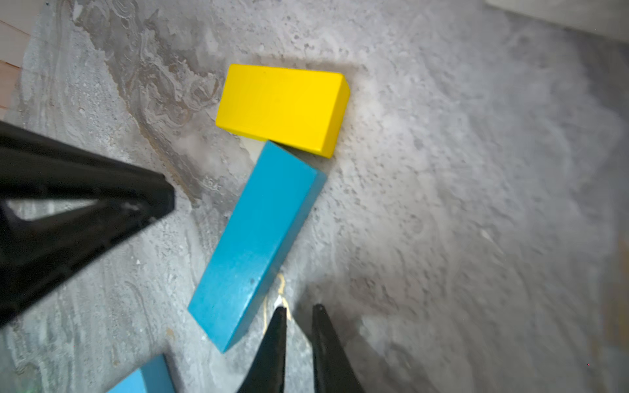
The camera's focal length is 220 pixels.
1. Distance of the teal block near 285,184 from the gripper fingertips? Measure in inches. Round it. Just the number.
2
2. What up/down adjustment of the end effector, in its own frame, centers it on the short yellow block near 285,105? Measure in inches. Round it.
up by 3
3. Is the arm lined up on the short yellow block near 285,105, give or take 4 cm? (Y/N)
N
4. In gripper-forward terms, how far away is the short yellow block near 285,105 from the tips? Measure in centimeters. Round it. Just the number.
4
